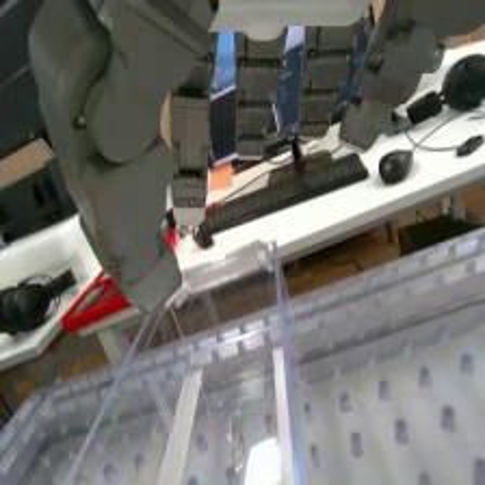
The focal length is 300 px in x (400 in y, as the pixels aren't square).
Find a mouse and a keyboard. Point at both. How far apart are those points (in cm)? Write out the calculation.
Mouse: at (395, 167), depth ≈ 58.1 cm
Keyboard: at (284, 187), depth ≈ 79.0 cm
Gap across the image ≈ 19.1 cm
Depth gap = 79.0 - 58.1 = 20.9 cm
Total distance = sqrt(gap across the image^2 + depth gap^2) = sqrt(19.1^2 + 20.9^2) = 28.3 cm
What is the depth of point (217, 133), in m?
0.907
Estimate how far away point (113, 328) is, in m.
0.614
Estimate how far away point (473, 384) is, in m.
0.163
